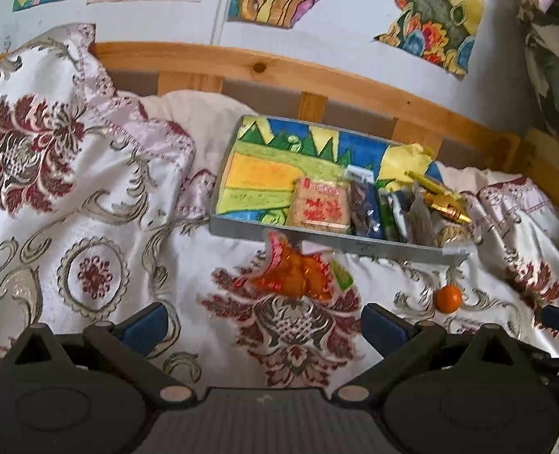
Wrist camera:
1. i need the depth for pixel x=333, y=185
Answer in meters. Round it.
0.42 m
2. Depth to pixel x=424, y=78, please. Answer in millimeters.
544 mm
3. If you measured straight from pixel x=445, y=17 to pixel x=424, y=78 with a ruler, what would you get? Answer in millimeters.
161 mm
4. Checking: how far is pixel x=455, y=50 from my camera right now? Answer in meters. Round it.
0.50 m
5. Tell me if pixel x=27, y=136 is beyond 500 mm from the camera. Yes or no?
no
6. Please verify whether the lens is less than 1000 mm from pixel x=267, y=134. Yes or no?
yes
